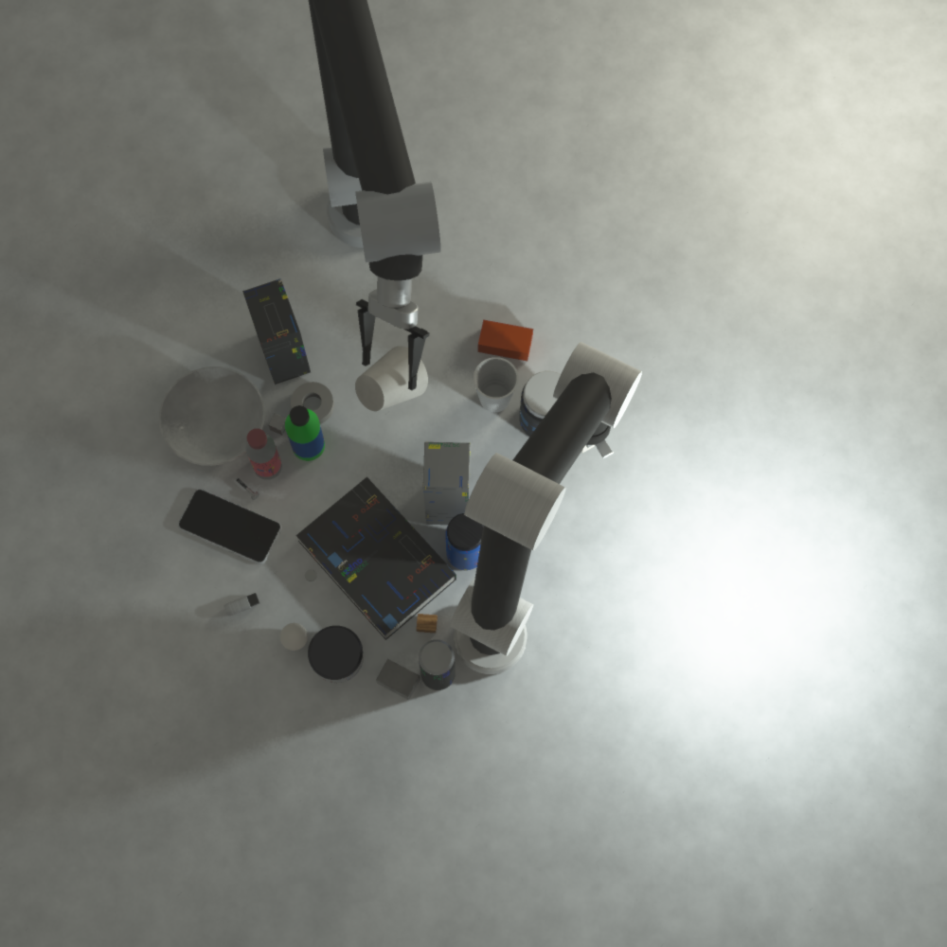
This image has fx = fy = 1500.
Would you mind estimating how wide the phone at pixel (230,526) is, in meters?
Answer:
0.07 metres
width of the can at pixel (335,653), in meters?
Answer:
0.08 metres
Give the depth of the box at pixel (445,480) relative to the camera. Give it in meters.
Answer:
2.22 metres
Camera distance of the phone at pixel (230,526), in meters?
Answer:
2.39 metres
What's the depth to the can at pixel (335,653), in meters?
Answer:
2.30 metres
